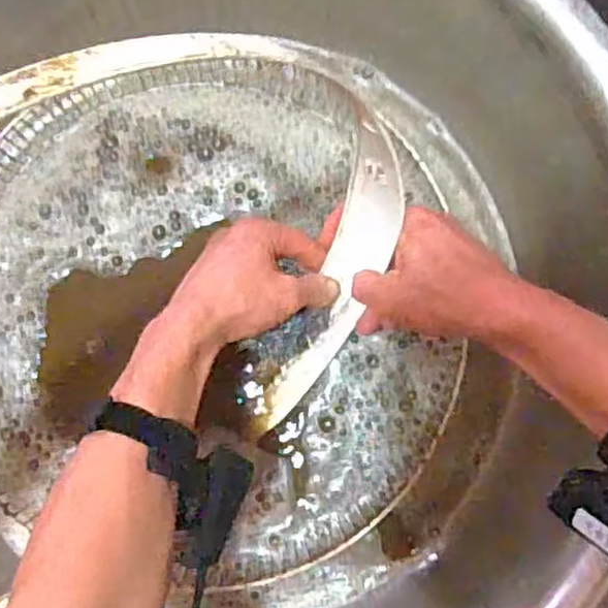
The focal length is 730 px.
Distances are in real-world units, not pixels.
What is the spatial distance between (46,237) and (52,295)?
5.1cm

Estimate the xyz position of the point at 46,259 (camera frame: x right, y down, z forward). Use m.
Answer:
(-0.223, -0.039, 0.612)

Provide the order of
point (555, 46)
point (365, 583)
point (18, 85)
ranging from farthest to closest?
1. point (365, 583)
2. point (555, 46)
3. point (18, 85)

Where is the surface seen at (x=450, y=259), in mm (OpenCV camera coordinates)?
(88, -26, 455)

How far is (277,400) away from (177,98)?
271mm

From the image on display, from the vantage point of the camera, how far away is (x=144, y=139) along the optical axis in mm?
619

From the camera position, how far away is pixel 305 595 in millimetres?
580

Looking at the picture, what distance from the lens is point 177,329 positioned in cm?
44.5

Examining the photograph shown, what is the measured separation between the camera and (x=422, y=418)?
59.5cm

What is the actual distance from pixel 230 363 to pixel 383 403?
12.8 cm

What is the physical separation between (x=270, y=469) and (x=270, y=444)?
2.0 cm

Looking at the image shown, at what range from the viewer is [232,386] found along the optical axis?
59.5cm

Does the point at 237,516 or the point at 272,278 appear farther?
the point at 237,516

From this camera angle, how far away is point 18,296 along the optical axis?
610 millimetres

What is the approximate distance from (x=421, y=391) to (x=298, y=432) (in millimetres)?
104

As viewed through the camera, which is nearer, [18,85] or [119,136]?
[18,85]

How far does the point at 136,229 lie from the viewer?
61.7 cm

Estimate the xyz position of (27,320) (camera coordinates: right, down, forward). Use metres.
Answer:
(-0.241, 0.014, 0.609)

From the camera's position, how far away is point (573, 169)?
1.705ft

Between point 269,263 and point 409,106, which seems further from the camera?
point 409,106

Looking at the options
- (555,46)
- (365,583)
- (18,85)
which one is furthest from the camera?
(365,583)

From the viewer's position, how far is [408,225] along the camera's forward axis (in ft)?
1.561

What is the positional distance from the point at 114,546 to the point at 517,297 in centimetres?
26.1
